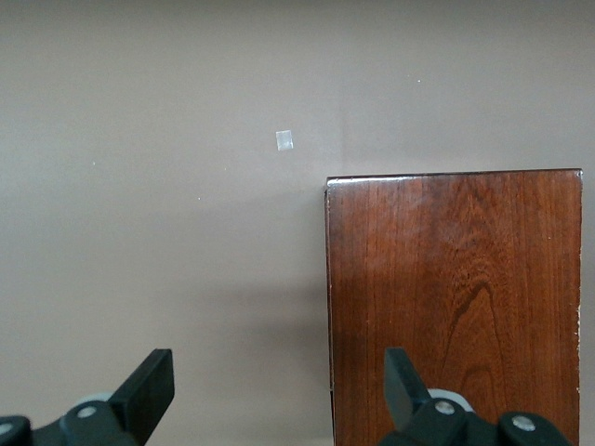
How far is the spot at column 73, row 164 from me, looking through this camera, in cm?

Roughly 58.6cm from the viewpoint.

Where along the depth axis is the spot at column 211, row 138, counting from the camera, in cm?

The depth is 57.6cm.

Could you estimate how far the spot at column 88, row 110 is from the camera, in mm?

It's 579mm away.

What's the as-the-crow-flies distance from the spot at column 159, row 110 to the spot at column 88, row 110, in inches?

About 4.6in, straight-line.

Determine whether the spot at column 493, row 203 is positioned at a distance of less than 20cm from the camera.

no

